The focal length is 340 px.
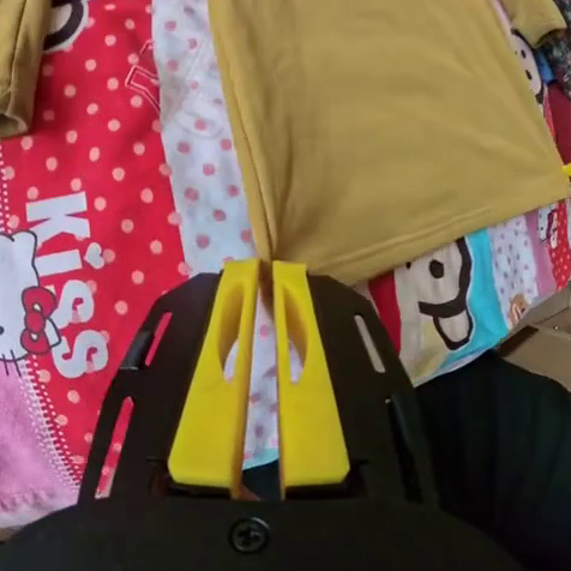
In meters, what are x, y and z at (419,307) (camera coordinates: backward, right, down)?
(-0.332, 0.137, 0.023)

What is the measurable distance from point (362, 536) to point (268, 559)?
1.7 cm

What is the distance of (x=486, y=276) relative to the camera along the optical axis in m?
0.397

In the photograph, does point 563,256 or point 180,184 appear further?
point 563,256

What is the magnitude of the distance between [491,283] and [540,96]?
45.0 centimetres

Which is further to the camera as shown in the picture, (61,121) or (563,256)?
(563,256)

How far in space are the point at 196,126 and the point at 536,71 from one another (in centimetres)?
70.6

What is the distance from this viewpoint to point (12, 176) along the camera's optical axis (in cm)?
17.4

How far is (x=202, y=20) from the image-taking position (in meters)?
0.214

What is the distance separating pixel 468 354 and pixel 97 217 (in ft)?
1.353

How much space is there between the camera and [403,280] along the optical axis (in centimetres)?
32.1

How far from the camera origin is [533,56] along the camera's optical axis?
484 millimetres

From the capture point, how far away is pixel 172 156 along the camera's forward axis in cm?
22.0

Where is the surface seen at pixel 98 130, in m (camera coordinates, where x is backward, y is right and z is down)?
(-0.195, -0.127, -0.106)

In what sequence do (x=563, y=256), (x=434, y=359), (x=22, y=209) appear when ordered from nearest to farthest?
(x=22, y=209) → (x=434, y=359) → (x=563, y=256)

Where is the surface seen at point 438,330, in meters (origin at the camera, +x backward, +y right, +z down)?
(-0.346, 0.166, 0.049)

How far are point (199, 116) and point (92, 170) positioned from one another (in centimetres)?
8.7

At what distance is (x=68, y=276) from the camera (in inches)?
7.68

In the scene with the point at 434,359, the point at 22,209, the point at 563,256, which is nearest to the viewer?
the point at 22,209

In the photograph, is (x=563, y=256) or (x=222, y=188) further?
(x=563, y=256)

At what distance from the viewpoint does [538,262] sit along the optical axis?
1.528 ft

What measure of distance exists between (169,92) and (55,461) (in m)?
0.285

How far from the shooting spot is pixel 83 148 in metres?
0.193
